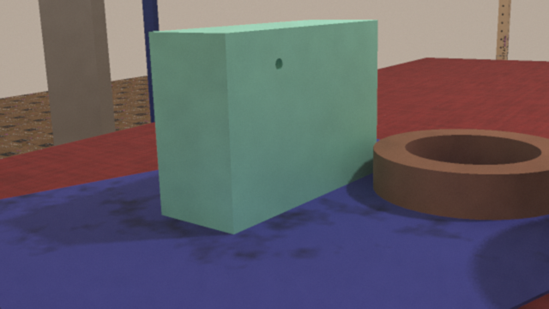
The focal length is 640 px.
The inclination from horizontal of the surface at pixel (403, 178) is 90 degrees.
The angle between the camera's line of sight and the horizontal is 14 degrees.
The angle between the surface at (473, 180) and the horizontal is 90 degrees.
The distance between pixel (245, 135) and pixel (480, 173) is 119 mm.
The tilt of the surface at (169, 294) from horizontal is 0 degrees.
